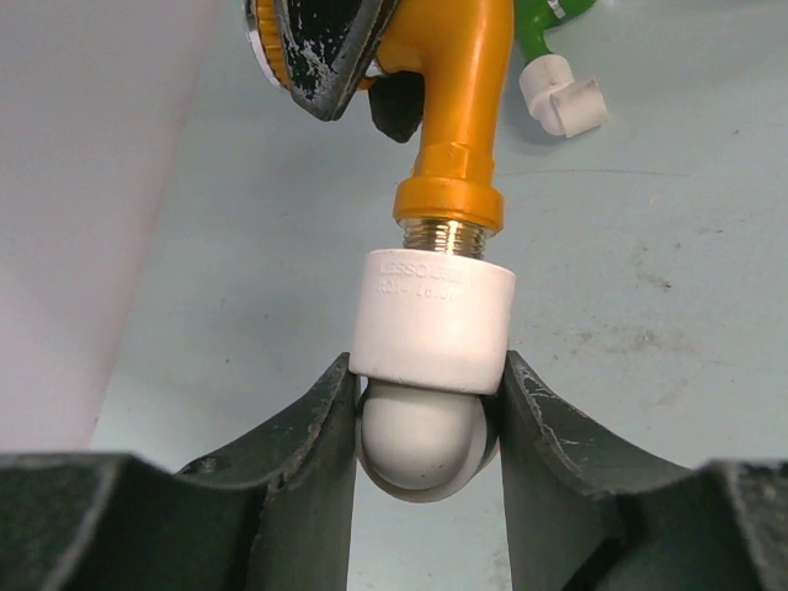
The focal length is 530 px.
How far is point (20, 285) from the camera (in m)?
0.566
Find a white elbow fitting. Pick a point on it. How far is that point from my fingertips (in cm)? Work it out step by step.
Where the fingertips would meet: pixel (433, 360), depth ~ 14.9 cm
White elbow fitting: pixel (563, 101), depth ~ 35.8 cm
Forward = object depth - fingertip depth = 35.8 - 14.9 = 20.9 cm
Right of the fingertips ~ 8.4 cm
Down from the fingertips ~ -15.0 cm
Distance = sqrt(forward**2 + right**2 + down**2) = sqrt(20.9**2 + 8.4**2 + (-15.0)**2) = 27.1 cm
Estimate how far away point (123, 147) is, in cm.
63.7
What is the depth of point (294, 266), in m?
0.510
